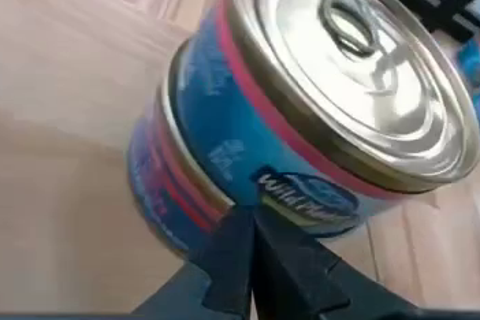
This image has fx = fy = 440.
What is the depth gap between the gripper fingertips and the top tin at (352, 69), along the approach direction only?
About 1.4 centimeters.

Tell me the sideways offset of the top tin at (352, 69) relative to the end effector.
Right by 2.5 centimeters.

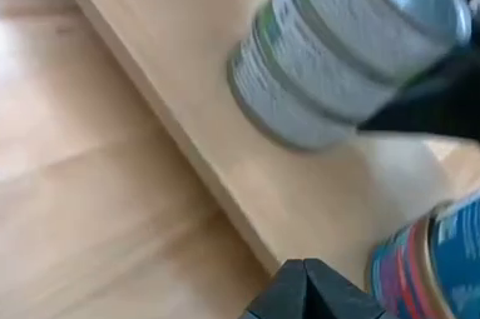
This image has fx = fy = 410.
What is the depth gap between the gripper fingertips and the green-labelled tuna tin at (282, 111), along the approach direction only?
About 13.1 centimeters.

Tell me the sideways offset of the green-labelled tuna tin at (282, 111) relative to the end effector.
Left by 0.3 centimeters.

